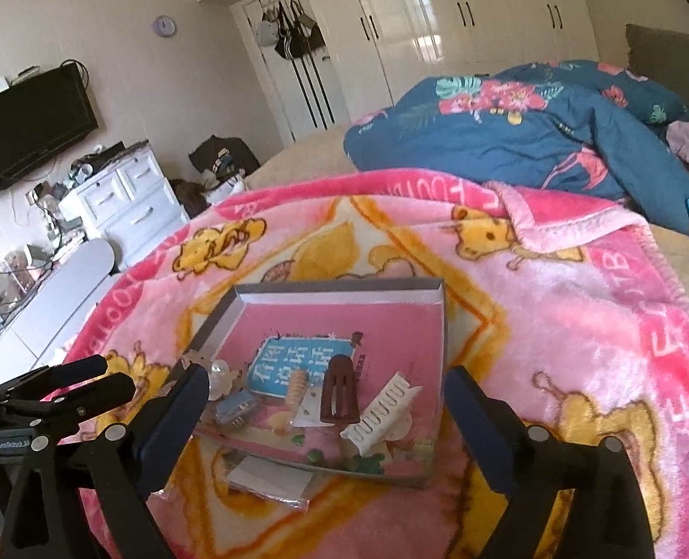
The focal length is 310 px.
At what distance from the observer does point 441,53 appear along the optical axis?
186.8 centimetres

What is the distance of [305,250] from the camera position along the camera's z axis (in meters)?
0.54

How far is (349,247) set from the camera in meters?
0.51

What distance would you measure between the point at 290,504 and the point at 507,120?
61.2 cm

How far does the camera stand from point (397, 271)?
0.43m

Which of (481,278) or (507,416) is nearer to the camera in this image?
(507,416)

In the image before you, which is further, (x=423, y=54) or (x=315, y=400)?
(x=423, y=54)

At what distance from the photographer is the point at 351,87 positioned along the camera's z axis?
2.24 metres

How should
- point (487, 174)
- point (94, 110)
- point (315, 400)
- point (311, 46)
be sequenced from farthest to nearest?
point (311, 46) > point (94, 110) > point (487, 174) > point (315, 400)

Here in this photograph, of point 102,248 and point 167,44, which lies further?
point 167,44

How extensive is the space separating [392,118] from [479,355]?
0.57m

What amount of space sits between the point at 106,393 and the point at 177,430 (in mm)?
89

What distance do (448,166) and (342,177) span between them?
25.4 centimetres

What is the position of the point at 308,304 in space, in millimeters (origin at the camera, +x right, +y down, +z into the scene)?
(-48, 34, 417)

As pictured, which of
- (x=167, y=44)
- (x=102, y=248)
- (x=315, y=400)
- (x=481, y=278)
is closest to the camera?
(x=315, y=400)

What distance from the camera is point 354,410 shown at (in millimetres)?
245

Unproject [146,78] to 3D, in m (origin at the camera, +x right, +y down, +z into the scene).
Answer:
(-1.368, -1.443, 1.485)

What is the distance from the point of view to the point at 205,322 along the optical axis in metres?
0.39

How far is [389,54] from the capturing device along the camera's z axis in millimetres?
1973

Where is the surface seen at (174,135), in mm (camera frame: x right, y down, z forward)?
(-1237, -1077, 1841)

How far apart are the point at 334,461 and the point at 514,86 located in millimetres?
644

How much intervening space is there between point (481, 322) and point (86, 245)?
1.42 meters

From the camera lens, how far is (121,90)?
4.290 ft
